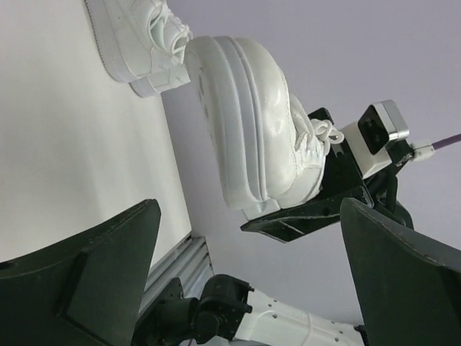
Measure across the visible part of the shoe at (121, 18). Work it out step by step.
Physical size ≈ 12.3 cm
Opposite edges: (93, 27), (166, 6)
Apparent size = √((166 - 93)² + (27 - 6)²) = 76 px
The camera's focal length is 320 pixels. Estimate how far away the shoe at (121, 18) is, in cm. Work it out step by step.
Distance = focal length · physical size / apparent size = 320 · 12.3 / 76 = 51.8 cm
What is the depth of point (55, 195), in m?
0.366
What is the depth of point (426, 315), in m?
0.076
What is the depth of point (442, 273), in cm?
7.0
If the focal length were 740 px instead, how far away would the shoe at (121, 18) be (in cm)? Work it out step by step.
Distance = focal length · physical size / apparent size = 740 · 12.3 / 76 = 119.8 cm
